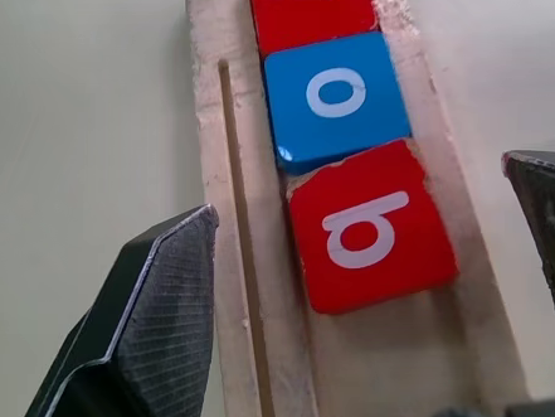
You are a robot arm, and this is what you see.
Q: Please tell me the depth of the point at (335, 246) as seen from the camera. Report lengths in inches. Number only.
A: 4
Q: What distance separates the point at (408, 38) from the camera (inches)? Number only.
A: 5
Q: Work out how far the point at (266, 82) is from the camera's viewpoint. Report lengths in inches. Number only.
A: 5
